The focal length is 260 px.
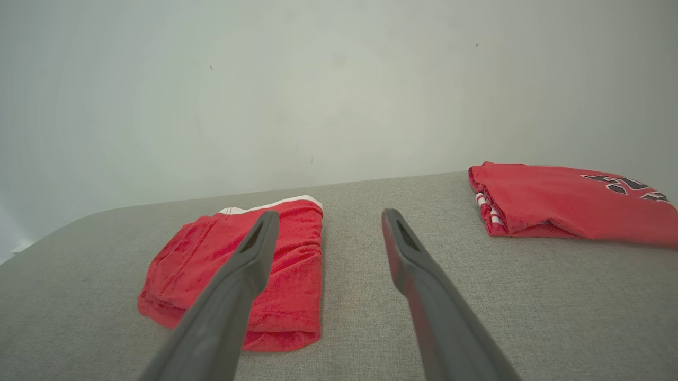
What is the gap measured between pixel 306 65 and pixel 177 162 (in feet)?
1.422

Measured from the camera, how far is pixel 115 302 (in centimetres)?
27.1

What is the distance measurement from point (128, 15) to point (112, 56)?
0.109m

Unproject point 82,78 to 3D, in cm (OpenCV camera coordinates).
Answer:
(-63.9, -32.9, 61.2)

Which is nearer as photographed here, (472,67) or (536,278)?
(536,278)

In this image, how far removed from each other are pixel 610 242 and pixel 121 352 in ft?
1.565

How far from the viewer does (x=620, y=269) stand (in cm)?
22.0

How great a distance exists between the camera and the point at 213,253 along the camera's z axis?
247mm

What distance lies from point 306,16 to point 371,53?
14.9 centimetres

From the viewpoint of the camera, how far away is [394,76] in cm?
55.2

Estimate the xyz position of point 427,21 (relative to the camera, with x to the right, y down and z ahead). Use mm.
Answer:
(175, -372, 502)

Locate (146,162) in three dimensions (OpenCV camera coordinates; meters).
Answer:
(-0.529, -0.131, 0.703)

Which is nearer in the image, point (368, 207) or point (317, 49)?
point (368, 207)

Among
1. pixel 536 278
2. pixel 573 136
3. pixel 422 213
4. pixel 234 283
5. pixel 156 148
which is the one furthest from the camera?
pixel 156 148

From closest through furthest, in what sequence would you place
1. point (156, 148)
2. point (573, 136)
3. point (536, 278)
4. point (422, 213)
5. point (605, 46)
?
point (536, 278) < point (422, 213) < point (605, 46) < point (573, 136) < point (156, 148)

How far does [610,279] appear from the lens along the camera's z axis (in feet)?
0.701

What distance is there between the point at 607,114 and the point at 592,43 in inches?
6.27

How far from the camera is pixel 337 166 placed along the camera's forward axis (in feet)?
2.157

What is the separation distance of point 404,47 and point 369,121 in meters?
0.162

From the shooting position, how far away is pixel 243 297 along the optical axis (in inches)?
2.92

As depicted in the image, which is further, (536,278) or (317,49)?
(317,49)

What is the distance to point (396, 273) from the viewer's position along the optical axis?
91mm

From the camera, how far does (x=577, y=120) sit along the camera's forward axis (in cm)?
55.5
